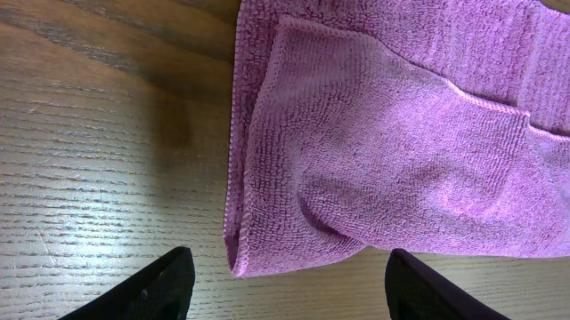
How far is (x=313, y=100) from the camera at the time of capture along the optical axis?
0.12m

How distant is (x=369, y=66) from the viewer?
13.1 cm

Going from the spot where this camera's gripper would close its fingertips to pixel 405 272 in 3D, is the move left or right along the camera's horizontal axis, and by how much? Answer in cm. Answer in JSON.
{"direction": "right", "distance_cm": 3.4}

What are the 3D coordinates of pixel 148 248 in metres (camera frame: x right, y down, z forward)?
(-0.066, 0.042, 0.136)

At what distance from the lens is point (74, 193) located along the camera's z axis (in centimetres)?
12.0

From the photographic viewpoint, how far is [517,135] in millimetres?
178

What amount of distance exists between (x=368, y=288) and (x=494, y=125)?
13.0 centimetres

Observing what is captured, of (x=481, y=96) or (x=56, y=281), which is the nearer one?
(x=56, y=281)

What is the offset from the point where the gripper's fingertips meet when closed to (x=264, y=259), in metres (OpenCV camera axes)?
(-0.008, 0.006, 0.021)

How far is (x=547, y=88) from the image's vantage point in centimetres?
19.4

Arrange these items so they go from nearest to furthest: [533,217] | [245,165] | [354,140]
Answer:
[245,165], [354,140], [533,217]

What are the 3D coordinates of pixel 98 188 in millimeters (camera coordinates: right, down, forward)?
(-81, 12, 123)

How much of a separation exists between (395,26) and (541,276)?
0.898 feet

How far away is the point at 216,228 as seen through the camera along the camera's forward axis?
5.71 inches

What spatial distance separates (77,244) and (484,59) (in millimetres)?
236

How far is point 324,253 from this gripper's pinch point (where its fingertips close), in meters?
0.04

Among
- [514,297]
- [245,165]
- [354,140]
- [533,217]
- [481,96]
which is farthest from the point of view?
[514,297]

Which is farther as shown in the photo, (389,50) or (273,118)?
(389,50)

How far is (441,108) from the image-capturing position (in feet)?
0.52

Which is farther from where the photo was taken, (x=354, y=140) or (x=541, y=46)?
(x=541, y=46)

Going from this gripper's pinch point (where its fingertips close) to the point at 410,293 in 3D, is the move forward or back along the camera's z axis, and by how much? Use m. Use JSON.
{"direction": "back", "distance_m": 0.017}

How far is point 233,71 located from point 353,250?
3.96 inches

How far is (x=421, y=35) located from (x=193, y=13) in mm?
114

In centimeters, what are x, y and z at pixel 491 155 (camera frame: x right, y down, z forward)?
(12.5, -0.3, 17.6)

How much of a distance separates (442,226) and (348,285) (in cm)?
6.8

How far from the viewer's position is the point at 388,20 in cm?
14.7

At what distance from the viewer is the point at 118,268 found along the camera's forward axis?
13.3 cm
